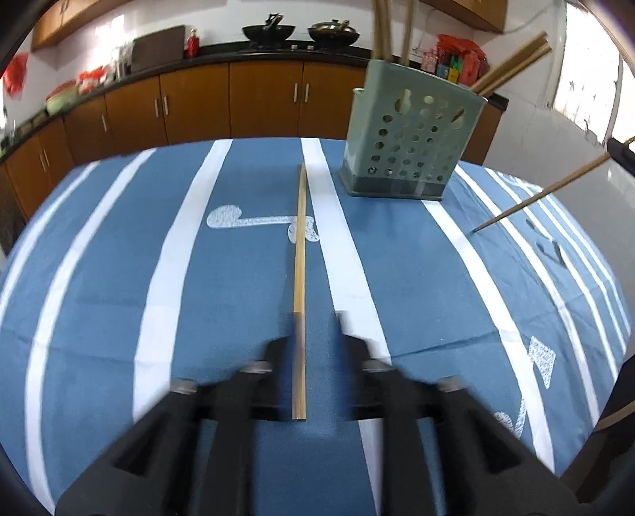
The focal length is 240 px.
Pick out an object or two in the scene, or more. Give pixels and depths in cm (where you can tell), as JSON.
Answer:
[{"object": "window", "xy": [587, 79]}, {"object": "bamboo chopstick", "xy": [300, 278], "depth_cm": 16.6}, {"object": "blue striped tablecloth", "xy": [221, 318], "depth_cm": 14.3}, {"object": "green perforated utensil holder", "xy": [413, 146], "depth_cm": 21.5}]

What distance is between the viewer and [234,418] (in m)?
0.054

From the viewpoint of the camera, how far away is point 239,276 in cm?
16.7

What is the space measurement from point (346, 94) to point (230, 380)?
4.677 ft

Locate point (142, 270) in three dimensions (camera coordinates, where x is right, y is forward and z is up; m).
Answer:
(-0.137, 0.157, -0.010)

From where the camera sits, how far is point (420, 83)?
0.158 meters

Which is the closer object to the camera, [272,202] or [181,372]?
[181,372]

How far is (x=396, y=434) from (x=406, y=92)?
22.9 centimetres

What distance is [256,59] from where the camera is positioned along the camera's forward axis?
2.922 feet

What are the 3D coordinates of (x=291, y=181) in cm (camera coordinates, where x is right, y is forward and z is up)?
(-2.7, 25.7, 8.3)

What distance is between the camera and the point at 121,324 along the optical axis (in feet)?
0.409

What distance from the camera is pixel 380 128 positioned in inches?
7.75

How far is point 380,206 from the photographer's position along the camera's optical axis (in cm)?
24.4

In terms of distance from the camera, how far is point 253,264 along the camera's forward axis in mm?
175

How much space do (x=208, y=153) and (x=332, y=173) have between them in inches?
6.88

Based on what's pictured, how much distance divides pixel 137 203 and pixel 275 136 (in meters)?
1.211

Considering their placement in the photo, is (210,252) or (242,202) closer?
(210,252)

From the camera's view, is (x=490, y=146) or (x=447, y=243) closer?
(x=447, y=243)
